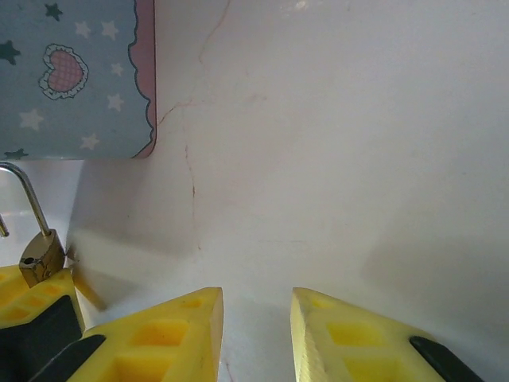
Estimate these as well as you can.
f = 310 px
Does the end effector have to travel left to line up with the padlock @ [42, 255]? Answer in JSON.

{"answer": true}

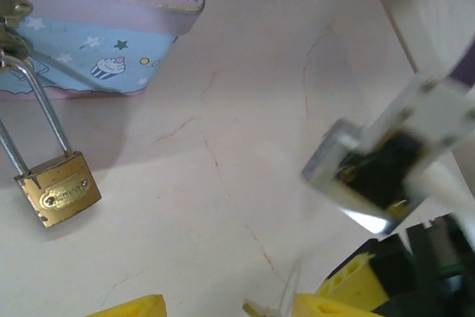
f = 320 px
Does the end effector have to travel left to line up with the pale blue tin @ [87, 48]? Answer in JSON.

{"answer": true}

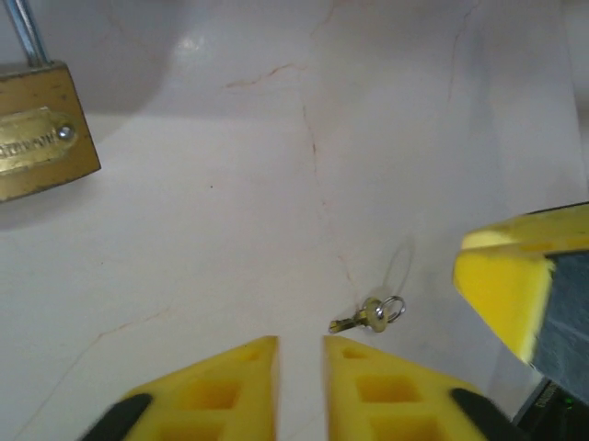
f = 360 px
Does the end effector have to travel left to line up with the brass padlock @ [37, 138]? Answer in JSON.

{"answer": true}

